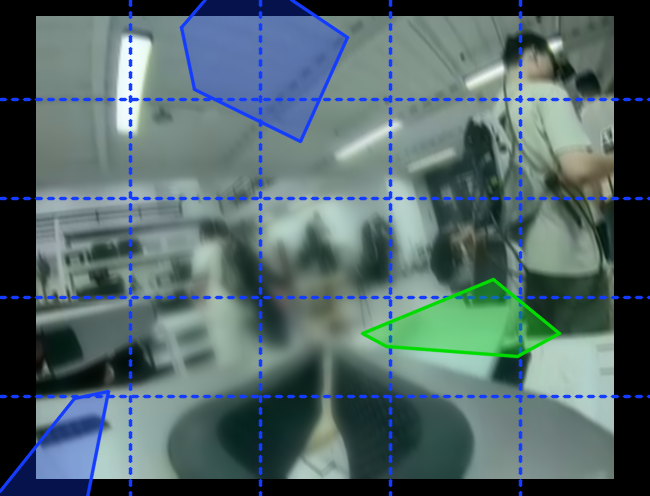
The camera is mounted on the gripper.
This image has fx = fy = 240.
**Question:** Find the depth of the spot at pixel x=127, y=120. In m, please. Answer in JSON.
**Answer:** {"value_m": 1.77}

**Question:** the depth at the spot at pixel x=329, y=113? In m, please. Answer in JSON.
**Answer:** {"value_m": 3.44}

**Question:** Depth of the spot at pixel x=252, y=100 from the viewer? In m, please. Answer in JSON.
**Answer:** {"value_m": 2.70}

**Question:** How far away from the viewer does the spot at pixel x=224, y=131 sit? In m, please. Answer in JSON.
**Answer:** {"value_m": 3.23}

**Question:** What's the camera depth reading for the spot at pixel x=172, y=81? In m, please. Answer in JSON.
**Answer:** {"value_m": 1.95}

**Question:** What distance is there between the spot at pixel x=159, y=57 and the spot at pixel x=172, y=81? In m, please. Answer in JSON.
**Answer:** {"value_m": 0.37}

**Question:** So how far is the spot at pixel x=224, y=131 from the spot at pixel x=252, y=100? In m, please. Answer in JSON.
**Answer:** {"value_m": 0.79}

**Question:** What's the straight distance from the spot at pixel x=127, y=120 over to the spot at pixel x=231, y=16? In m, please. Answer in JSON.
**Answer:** {"value_m": 1.38}

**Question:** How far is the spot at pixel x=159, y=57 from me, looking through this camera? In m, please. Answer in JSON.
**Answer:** {"value_m": 1.59}

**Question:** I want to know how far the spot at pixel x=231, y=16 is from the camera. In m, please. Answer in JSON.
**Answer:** {"value_m": 1.43}

